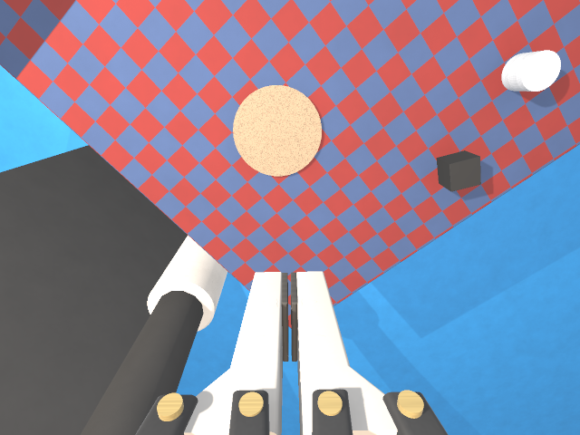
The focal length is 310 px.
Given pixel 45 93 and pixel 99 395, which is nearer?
pixel 45 93

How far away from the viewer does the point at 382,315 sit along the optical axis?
1290 millimetres

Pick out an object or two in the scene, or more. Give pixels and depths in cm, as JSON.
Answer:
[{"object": "coaster", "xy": [277, 130], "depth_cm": 34.1}, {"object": "cube", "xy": [459, 170], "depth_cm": 33.2}, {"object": "cylinder", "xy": [531, 71], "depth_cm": 29.5}]

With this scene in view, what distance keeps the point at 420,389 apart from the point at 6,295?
1600mm

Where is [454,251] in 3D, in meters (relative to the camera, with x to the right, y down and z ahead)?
(0.621, 0.128, 1.171)

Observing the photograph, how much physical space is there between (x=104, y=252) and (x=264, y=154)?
0.557m

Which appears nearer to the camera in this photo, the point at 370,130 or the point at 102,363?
the point at 370,130

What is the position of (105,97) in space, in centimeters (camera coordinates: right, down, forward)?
(-19.6, -12.8, 32.9)

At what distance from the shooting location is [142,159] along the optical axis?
356 millimetres

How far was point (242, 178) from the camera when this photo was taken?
1.200ft

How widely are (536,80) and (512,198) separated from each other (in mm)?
961

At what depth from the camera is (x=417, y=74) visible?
32.4 cm

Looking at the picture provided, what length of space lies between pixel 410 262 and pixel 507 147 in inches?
35.29

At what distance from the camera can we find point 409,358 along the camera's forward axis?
138.7 cm

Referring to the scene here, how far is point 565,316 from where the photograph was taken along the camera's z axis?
51.22 inches

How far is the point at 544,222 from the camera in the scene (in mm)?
1127

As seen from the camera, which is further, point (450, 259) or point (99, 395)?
point (450, 259)

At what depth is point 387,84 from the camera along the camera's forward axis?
327 mm
